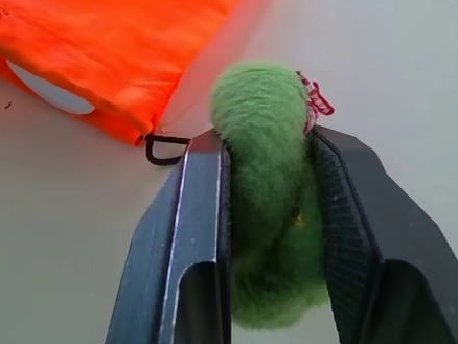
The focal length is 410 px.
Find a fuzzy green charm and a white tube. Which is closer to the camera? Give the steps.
Fuzzy green charm: at (265, 185), depth: about 7.8 cm
White tube: at (50, 92), depth: about 16.2 cm
Comparison: 7.8 < 16.2
Answer: fuzzy green charm
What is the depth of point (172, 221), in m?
0.063
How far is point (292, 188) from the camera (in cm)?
8.0
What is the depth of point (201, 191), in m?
0.067
